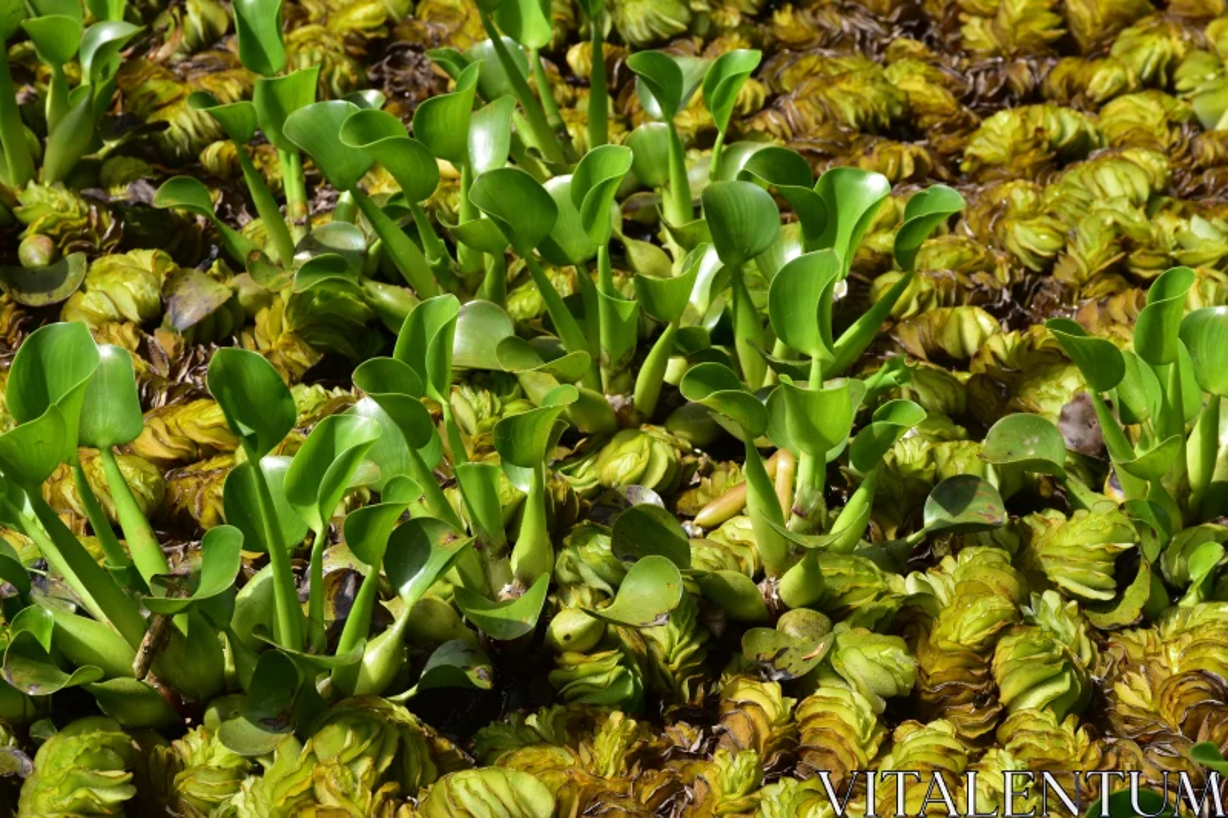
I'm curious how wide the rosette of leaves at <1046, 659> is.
Roughly 4.2 cm.

